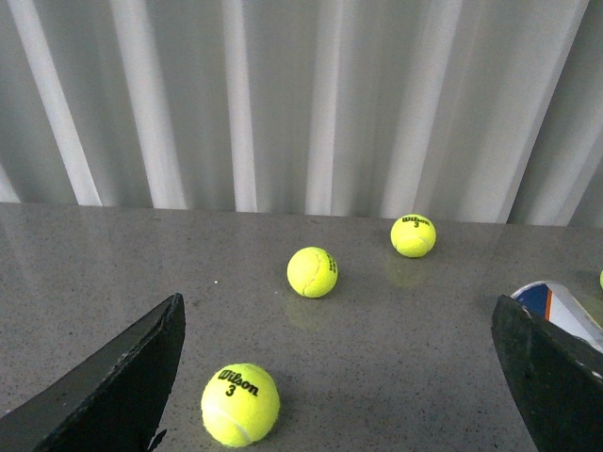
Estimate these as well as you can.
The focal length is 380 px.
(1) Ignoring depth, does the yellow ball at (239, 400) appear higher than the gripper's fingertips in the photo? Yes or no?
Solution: No
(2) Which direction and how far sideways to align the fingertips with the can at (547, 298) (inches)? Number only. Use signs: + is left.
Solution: -8.6
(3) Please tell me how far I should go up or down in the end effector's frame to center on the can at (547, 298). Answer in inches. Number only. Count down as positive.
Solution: 6.1
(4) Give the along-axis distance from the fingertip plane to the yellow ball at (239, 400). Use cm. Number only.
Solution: 12.2
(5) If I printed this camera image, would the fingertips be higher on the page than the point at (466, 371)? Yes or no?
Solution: Yes
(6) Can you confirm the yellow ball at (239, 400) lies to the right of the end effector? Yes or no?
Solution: No
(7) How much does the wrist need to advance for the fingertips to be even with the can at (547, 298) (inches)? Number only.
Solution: 7.4
